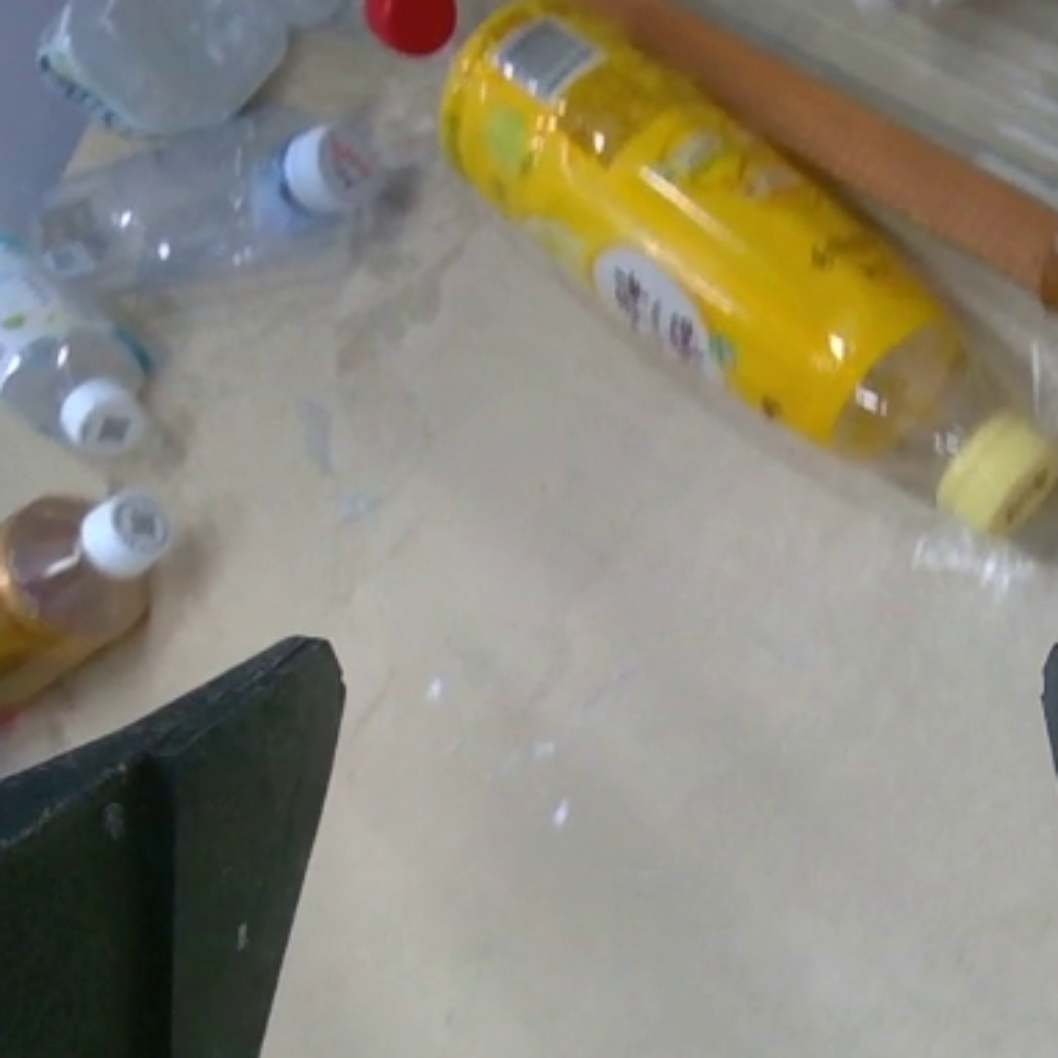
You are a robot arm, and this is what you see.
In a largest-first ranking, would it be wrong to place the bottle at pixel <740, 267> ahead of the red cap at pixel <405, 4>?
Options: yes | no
no
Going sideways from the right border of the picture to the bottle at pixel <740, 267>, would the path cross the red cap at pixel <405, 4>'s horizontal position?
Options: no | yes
no
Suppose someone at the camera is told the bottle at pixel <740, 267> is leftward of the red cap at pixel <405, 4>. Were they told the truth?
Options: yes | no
no
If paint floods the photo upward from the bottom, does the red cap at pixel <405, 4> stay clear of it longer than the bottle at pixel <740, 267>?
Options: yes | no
yes
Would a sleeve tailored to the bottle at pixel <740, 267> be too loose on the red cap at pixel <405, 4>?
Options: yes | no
yes
